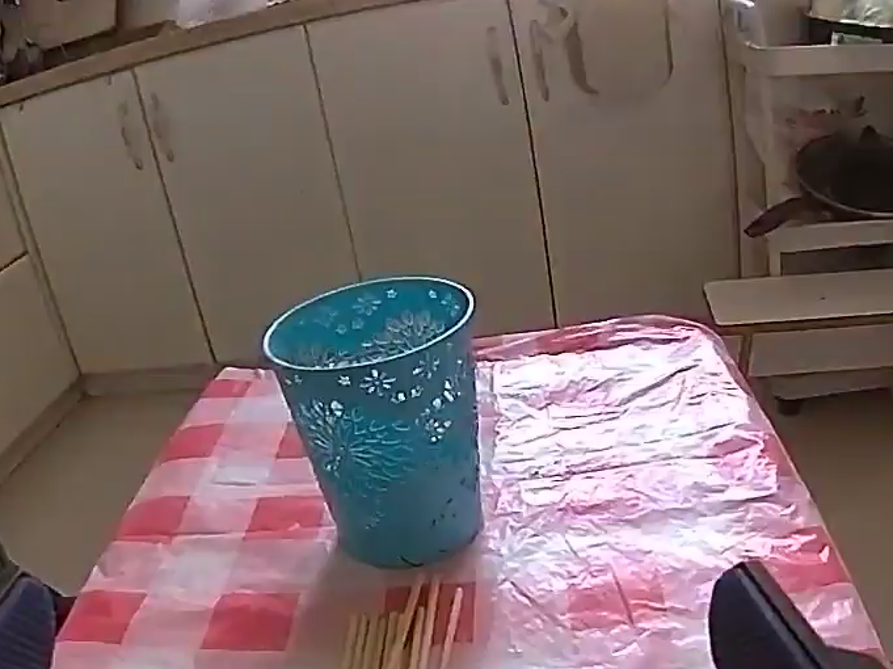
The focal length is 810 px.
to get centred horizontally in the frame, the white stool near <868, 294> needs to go left.
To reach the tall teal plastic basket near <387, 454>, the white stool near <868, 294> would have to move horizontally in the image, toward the left.
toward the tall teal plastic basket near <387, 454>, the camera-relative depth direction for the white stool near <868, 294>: closer
